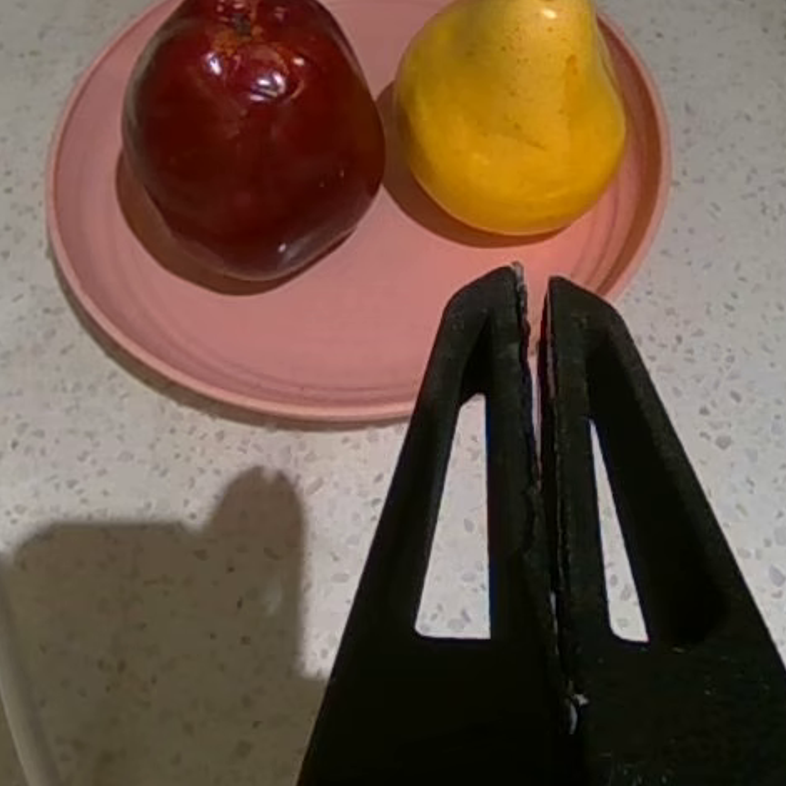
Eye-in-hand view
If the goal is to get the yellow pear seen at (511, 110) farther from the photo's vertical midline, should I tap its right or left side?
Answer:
Left.
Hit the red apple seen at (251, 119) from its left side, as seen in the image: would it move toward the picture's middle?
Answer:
Yes.
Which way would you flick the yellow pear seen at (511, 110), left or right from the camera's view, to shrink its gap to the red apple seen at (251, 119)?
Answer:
Left.
